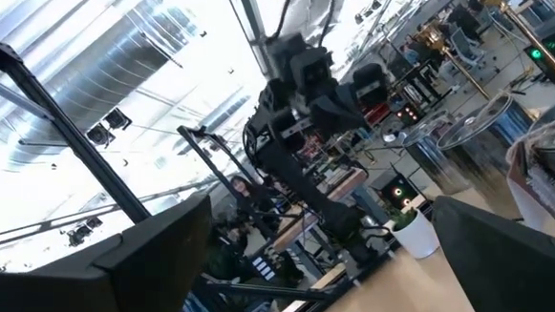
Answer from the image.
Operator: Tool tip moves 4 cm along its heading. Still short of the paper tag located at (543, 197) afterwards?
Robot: yep
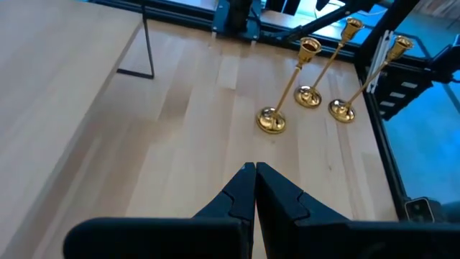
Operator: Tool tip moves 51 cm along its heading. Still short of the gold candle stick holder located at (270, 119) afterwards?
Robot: nope
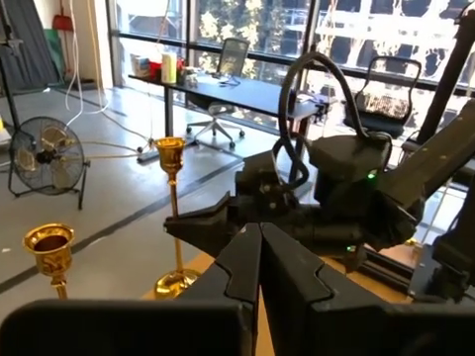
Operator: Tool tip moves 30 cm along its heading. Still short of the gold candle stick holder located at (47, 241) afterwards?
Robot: nope
